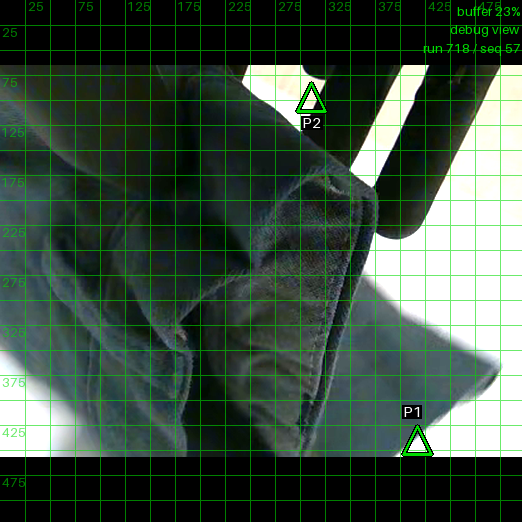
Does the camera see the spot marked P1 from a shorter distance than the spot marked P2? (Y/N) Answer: Y.
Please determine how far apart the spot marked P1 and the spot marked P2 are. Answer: The distance from the spot marked P1 to the spot marked P2 is 60.0 centimeters.
